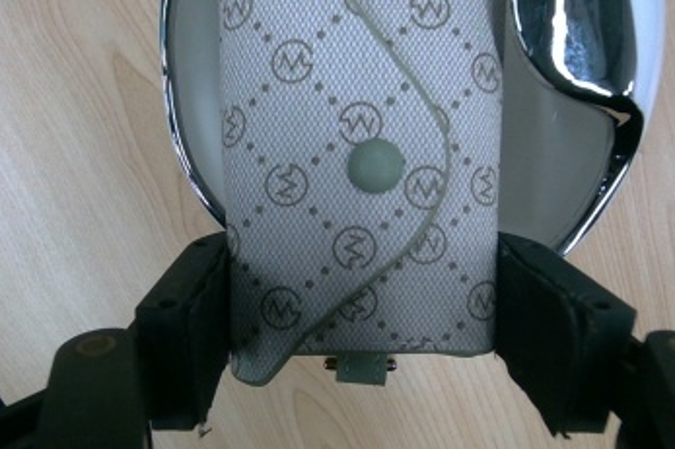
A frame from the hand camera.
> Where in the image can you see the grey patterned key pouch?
(x=351, y=185)
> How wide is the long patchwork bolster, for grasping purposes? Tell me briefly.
I don't see a long patchwork bolster.
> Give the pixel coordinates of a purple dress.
This photo doesn't show any purple dress.
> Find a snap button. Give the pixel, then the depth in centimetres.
(x=376, y=164), 8.0 centimetres
